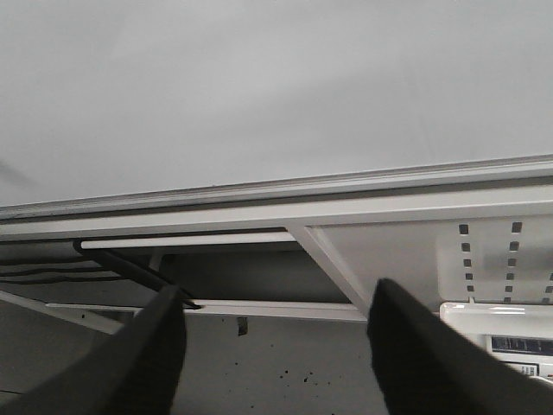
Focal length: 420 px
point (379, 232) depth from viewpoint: 394 mm.
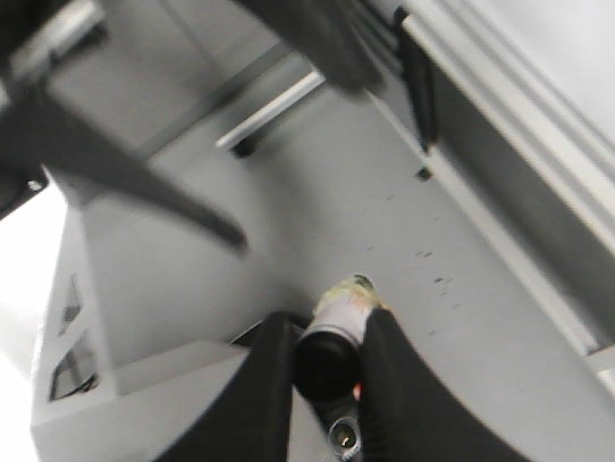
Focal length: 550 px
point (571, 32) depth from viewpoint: 240 mm.
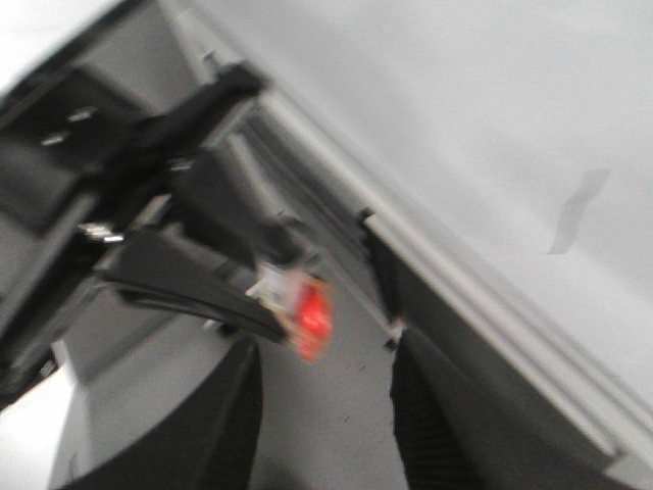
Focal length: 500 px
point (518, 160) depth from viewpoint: 240 mm.
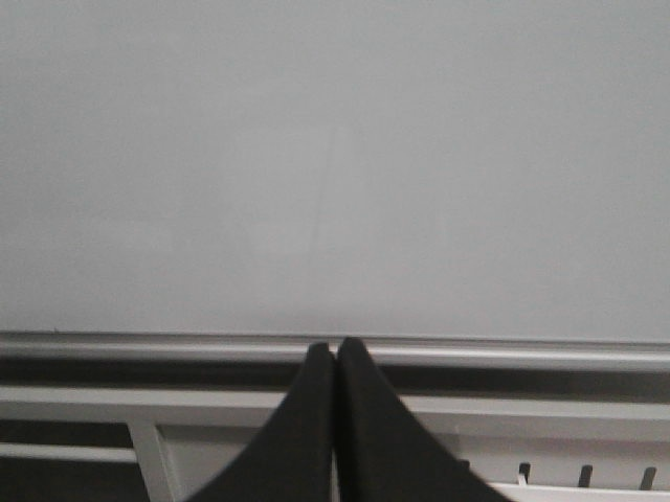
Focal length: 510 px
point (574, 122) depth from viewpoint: 247 mm.
